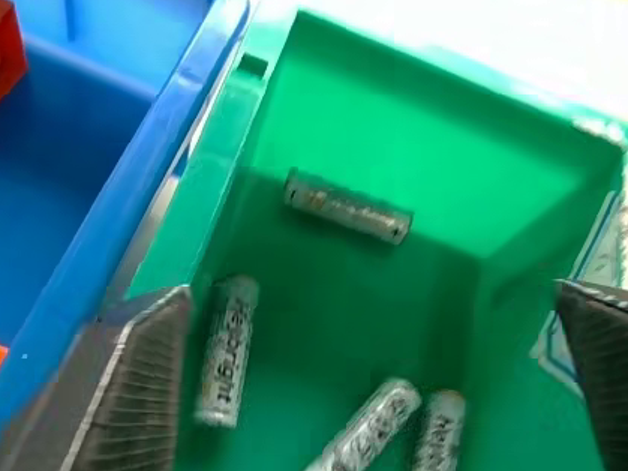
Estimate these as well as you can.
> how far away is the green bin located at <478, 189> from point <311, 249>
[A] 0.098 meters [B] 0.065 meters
[B]
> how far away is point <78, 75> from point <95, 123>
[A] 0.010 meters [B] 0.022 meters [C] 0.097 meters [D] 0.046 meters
[B]
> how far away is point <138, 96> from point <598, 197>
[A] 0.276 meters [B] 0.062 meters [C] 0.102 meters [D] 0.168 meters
[D]
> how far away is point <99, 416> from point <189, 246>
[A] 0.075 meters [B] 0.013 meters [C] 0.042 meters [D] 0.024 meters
[A]
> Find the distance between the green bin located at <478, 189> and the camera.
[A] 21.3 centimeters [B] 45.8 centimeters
[A]
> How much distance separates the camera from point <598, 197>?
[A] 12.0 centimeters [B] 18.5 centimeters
[B]
